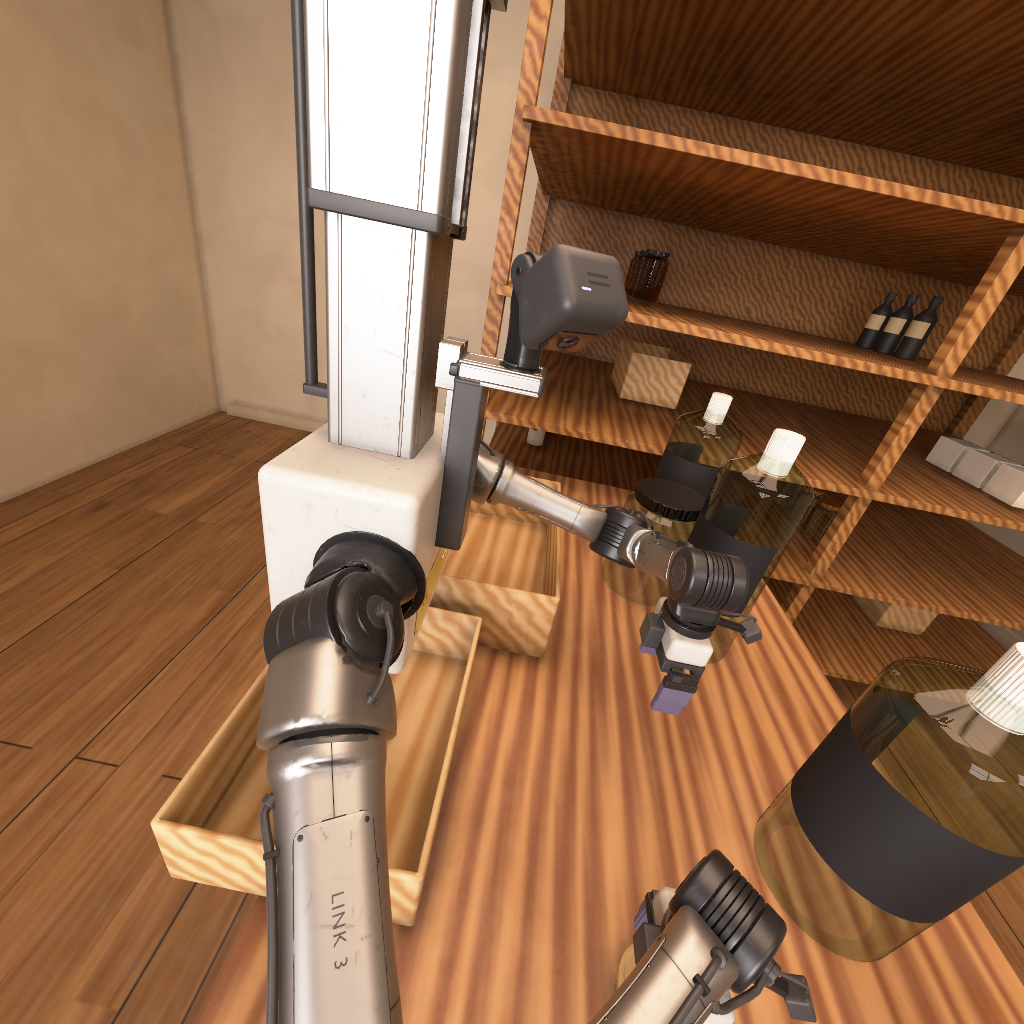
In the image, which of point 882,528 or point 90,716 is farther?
point 882,528

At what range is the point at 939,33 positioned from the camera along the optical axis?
1.347m

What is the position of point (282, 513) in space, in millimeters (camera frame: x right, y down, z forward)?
(-250, 2, 496)

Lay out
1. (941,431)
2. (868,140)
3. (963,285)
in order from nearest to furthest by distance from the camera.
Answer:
1. (868,140)
2. (963,285)
3. (941,431)

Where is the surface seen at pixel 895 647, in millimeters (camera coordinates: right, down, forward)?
(1842, 651, 2188)

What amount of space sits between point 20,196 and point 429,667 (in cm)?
292.6

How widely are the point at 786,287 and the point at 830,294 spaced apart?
0.252 metres

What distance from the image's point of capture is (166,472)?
2.731 m

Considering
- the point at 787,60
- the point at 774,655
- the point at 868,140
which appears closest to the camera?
the point at 774,655

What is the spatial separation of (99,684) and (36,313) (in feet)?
6.298

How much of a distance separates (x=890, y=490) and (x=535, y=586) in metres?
1.392

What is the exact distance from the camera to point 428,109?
38.9 cm

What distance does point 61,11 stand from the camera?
6.753 feet

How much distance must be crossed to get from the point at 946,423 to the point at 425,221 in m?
3.738

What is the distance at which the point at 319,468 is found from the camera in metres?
0.495

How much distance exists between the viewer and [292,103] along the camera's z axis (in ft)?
8.795

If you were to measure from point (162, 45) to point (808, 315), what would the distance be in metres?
3.977

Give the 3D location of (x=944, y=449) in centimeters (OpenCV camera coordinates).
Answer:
(188.5, -27.2, 198.5)

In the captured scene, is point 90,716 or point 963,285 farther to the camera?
point 963,285

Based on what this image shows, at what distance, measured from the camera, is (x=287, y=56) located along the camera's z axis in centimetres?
258.2

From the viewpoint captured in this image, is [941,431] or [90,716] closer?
[90,716]

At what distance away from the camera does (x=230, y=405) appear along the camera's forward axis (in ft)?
11.725

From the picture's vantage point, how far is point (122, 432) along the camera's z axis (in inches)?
110.87
